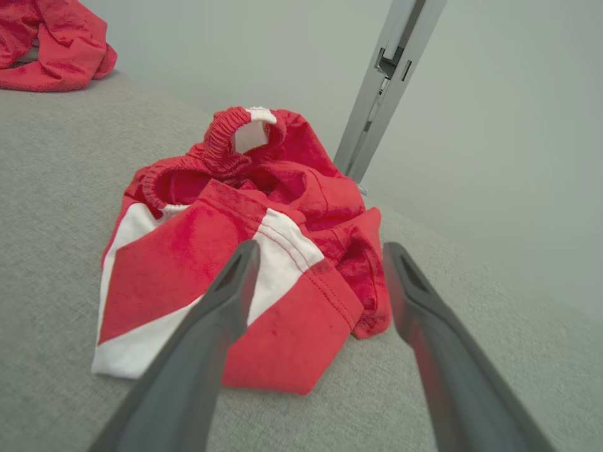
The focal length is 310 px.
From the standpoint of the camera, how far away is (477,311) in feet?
0.910

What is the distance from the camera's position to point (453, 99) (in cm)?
54.6

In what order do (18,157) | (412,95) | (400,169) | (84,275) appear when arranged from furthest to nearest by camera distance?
(400,169), (412,95), (18,157), (84,275)

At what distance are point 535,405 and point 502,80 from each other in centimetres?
49.9

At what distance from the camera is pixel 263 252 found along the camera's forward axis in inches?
6.99

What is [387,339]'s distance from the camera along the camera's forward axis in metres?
0.221

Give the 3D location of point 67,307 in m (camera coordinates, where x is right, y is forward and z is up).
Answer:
(-0.136, 0.179, -0.047)

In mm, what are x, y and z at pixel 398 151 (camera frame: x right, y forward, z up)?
(200, 629, 152)

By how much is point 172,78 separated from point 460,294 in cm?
81.2

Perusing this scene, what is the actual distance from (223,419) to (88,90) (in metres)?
0.425

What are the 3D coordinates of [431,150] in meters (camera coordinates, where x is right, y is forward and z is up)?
(0.255, 0.601, 0.148)

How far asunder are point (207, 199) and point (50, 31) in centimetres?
38.9

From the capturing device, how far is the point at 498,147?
54.8cm

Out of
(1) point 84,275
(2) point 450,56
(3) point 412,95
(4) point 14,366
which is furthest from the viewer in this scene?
(3) point 412,95

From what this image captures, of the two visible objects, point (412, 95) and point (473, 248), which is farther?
point (473, 248)

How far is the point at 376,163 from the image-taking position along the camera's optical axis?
66.3cm

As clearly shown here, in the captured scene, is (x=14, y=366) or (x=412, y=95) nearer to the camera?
(x=14, y=366)

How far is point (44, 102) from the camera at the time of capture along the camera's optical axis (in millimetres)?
335

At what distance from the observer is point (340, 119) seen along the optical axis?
2.129ft

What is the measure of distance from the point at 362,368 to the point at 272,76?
2.084 feet

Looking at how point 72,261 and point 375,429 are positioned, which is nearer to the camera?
point 375,429

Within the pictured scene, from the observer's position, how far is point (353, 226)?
0.211 metres

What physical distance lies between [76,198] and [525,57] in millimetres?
633
